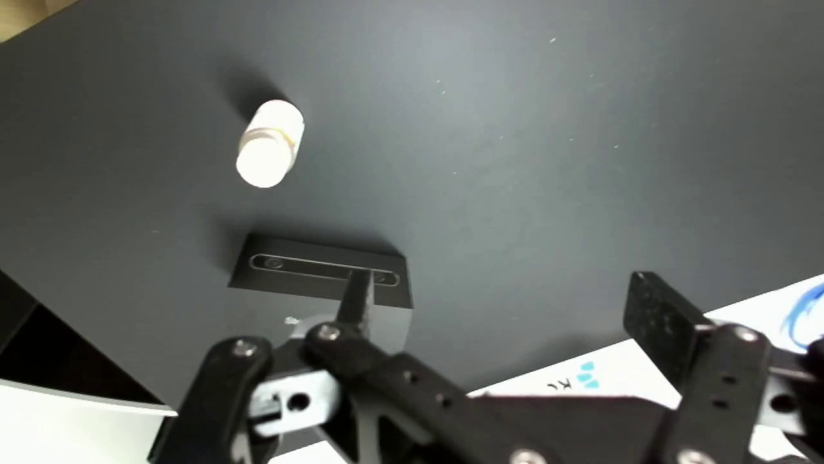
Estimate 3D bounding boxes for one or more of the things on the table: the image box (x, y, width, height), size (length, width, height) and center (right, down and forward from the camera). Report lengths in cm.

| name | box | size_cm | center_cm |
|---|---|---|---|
| white bottle | [236, 100, 68, 88] | [4.8, 4.6, 10.7] | [-13.4, -9.2, 46.3] |

